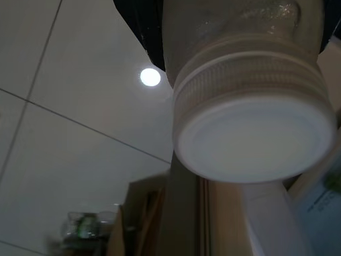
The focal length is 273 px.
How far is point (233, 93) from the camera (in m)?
0.054
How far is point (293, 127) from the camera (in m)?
0.060
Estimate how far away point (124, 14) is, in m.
0.071
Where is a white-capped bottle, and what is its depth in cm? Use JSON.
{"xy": [243, 61], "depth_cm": 5.6}
